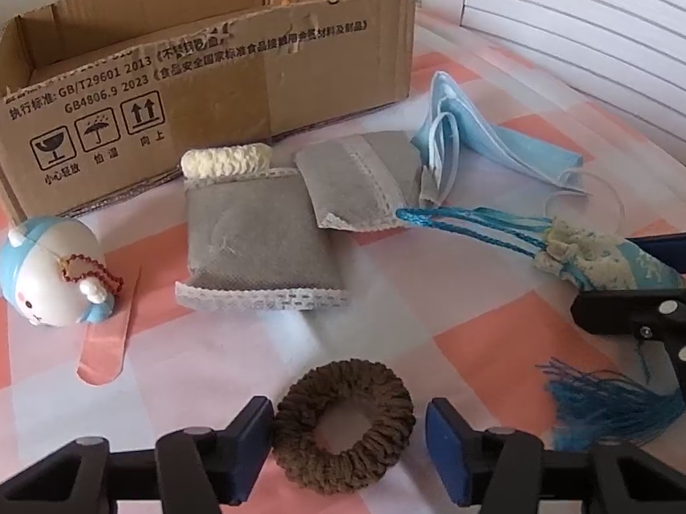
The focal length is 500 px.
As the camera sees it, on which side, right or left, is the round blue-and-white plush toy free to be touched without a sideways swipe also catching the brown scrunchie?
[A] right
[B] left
B
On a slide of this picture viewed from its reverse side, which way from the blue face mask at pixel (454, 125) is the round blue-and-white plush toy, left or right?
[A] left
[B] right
B
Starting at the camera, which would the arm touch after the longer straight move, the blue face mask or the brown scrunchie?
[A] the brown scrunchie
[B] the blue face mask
B
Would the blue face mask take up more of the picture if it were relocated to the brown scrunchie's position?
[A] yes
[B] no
A
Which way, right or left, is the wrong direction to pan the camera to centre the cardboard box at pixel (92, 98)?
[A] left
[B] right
B
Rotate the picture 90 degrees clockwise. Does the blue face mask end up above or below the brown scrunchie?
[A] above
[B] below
B
